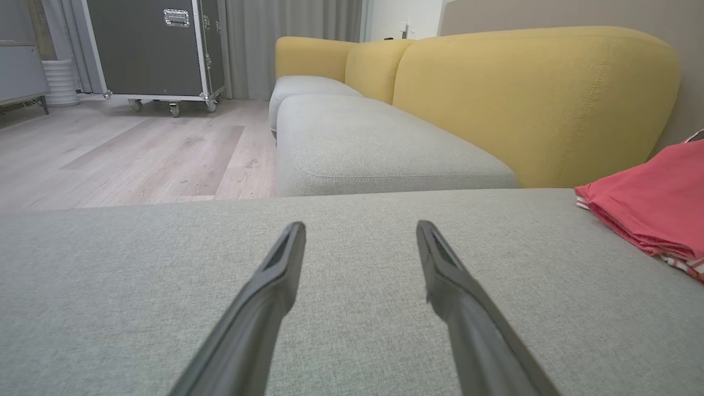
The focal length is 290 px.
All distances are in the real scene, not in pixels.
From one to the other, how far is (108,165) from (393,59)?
151.4 centimetres

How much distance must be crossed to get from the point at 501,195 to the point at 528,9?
106.3cm

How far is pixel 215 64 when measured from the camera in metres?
2.545

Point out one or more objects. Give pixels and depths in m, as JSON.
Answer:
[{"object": "wooden floor", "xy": [103, 154], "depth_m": 1.449}]

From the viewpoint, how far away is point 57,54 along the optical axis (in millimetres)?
2392

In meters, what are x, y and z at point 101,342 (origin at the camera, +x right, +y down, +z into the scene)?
(-0.147, 0.084, 0.160)

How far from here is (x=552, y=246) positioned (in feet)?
0.938

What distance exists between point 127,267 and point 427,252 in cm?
24.0

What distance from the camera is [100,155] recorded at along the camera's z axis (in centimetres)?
143.1

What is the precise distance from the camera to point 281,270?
0.079 meters

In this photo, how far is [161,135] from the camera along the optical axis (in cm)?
179.9

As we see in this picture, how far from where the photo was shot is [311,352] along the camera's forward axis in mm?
164

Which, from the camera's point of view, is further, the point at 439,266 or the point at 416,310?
the point at 416,310

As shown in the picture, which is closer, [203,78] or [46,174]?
[46,174]

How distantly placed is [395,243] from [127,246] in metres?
0.238

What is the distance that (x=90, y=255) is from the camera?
231mm

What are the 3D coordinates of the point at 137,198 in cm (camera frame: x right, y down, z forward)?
(-80.3, 0.0, 106.2)

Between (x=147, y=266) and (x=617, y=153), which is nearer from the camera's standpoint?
(x=147, y=266)
